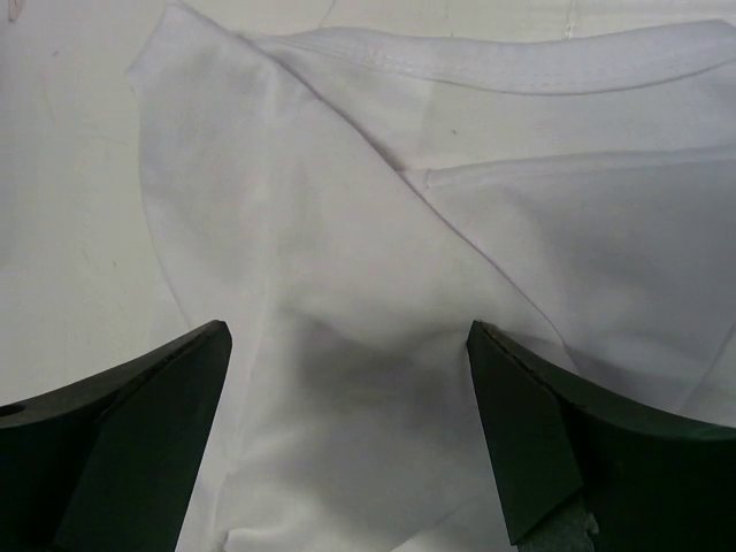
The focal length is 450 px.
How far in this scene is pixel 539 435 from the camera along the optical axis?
3.63 inches

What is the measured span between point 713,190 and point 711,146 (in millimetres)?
11

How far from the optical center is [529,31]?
13.5cm

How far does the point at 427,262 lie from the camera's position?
0.16 meters

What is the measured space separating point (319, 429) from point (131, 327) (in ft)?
0.47

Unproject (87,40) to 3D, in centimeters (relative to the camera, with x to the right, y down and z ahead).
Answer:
(-16.8, -14.5, 26.6)

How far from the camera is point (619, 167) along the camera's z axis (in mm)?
125

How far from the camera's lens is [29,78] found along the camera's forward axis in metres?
0.31

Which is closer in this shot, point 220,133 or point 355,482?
point 355,482

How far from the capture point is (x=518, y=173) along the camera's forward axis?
140mm

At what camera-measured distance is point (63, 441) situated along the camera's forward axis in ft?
0.23

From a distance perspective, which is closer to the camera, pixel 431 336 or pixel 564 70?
pixel 564 70

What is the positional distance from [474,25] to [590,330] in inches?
4.04

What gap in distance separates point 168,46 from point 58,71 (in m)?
0.12

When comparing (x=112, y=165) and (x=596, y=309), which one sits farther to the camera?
(x=112, y=165)

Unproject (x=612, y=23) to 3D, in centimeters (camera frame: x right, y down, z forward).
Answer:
(6.8, -7.2, 12.4)

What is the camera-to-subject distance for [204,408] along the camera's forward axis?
127mm
